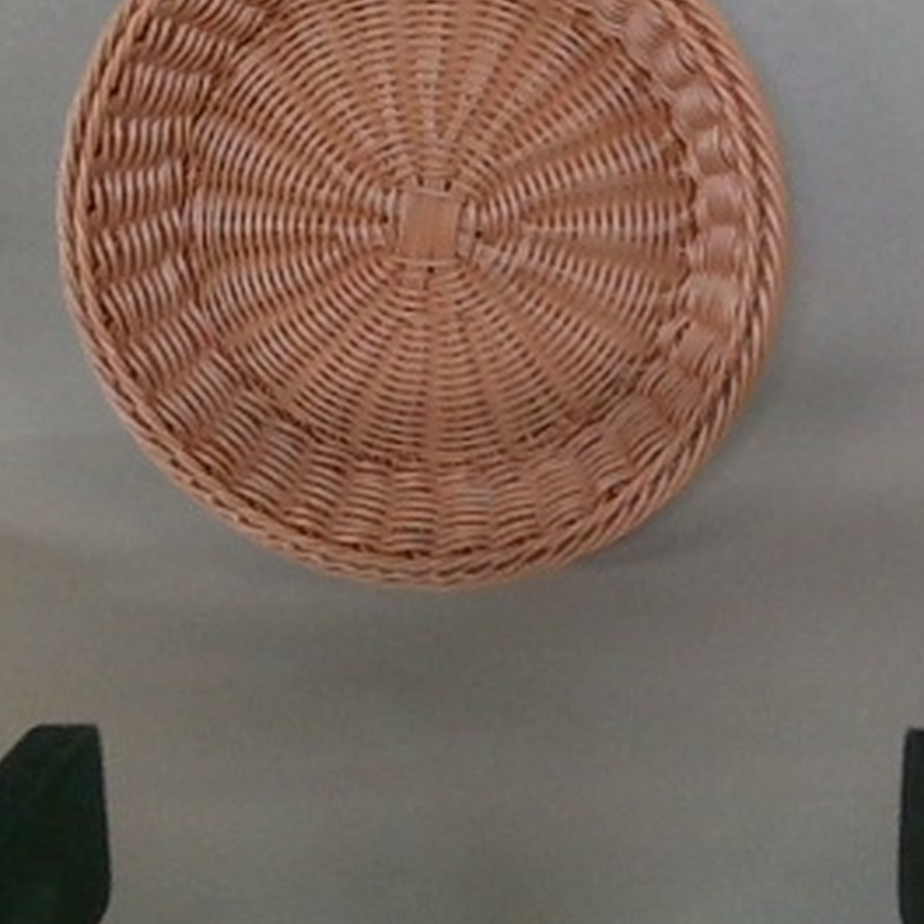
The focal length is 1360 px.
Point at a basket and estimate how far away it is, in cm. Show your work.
Position in the image: (425, 215)
Edge pixels: (61, 220), (785, 220)
Apparent size = 785 − 61 = 724 px
Real size ≈ 28.9 cm
Distance from the camera = focal length × real size / apparent size = 1360 × 28.9 / 724 = 54.3 cm
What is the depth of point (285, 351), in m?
0.593
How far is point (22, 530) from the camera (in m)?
0.626
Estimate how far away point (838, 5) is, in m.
0.567
